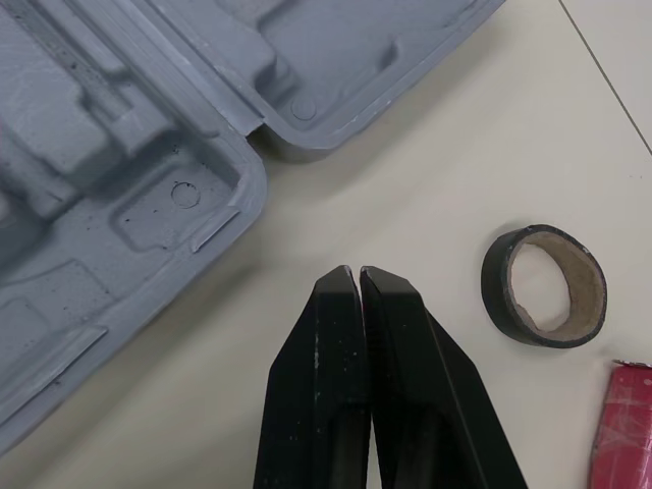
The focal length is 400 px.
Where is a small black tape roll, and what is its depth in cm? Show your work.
Pixel: (581, 269)
Edges: (481, 277), (606, 293)
Size in the image = √((606 − 481)² + (293 − 277)²) = 126 px
True size ≈ 4.7 cm
Distance = focal length × true size / size in the image = 400 × 4.7 / 126 = 14.9 cm
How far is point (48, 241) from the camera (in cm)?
10.4
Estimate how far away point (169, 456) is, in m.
0.105
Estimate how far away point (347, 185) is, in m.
0.135
